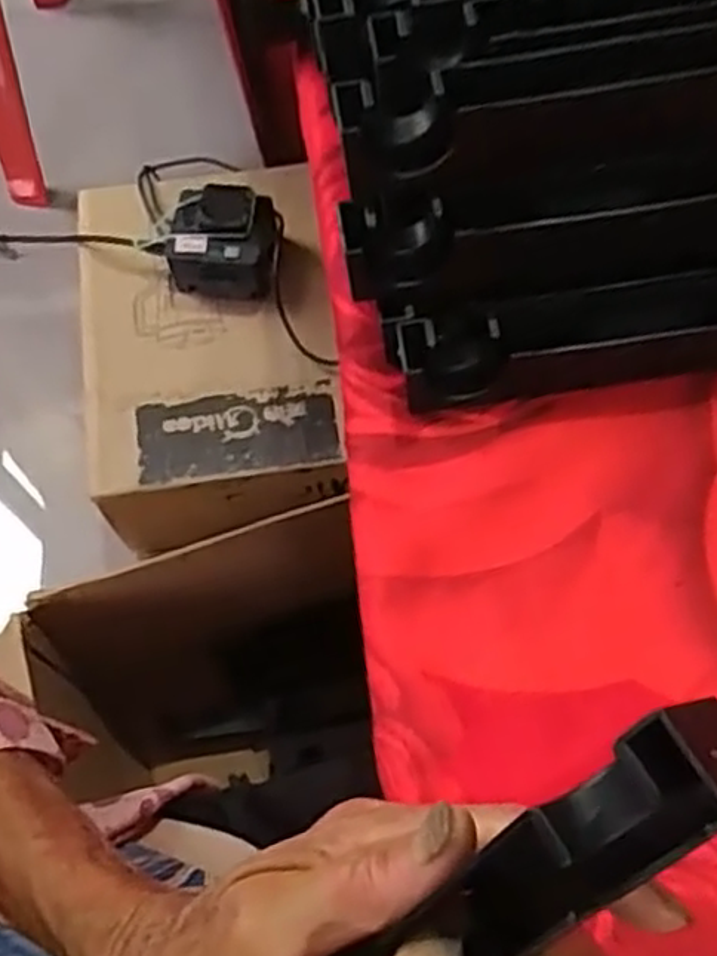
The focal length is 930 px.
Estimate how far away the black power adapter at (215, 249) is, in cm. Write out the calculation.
Edge pixels: (225, 183), (225, 301)
Physical span ≈ 10.0 cm
Span in pixels = 301 - 183 = 118 px
Distance from the camera = focal length * physical span / span in pixels = 930 * 10.0 / 118 = 78.8 cm
